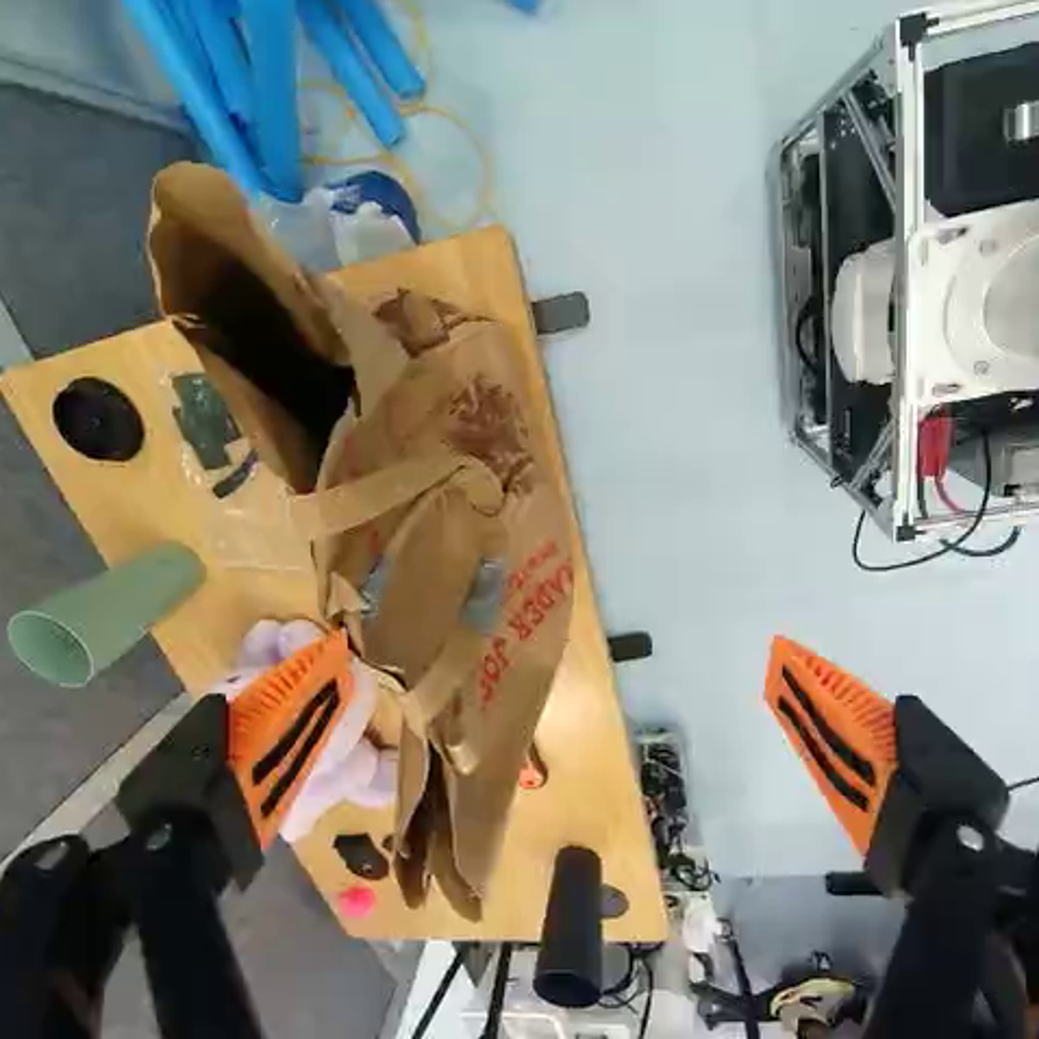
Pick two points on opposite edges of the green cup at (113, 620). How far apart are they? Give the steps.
Actual span ≈ 7.7 cm
Edges: (93, 580), (127, 648)
Span in the image = √((127 - 93)² + (648 - 580)²) = 76 px
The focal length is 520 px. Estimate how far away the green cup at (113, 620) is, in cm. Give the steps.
Depth = focal length × actual span / span in the image = 520 × 7.7 / 76 = 52.7 cm
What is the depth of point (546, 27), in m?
0.93
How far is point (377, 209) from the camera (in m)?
0.98
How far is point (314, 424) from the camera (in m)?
0.28
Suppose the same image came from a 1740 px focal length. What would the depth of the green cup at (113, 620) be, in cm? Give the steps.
Depth = focal length × actual span / span in the image = 1740 × 7.7 / 76 = 176.3 cm
